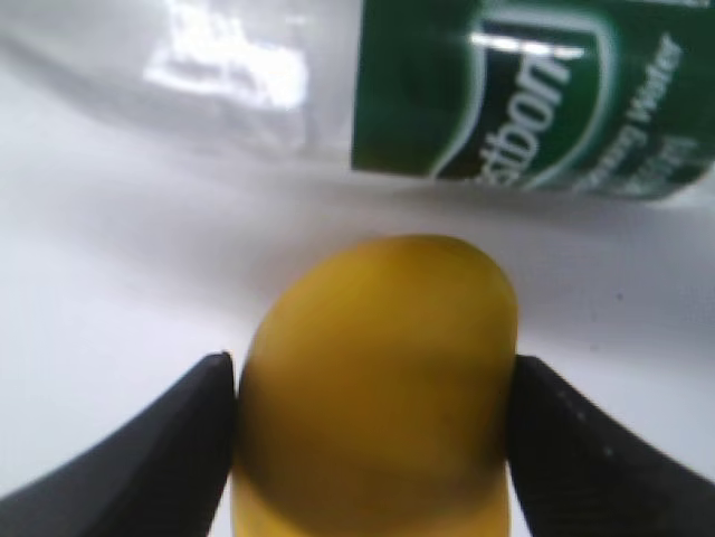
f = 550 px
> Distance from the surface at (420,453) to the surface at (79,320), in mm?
112 millimetres.
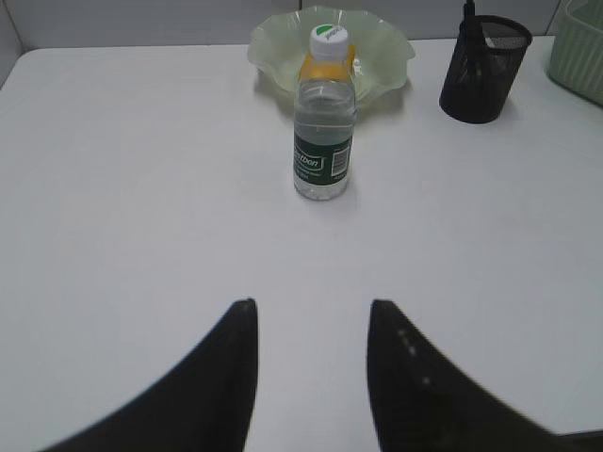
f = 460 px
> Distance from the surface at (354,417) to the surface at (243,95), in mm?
418 millimetres.
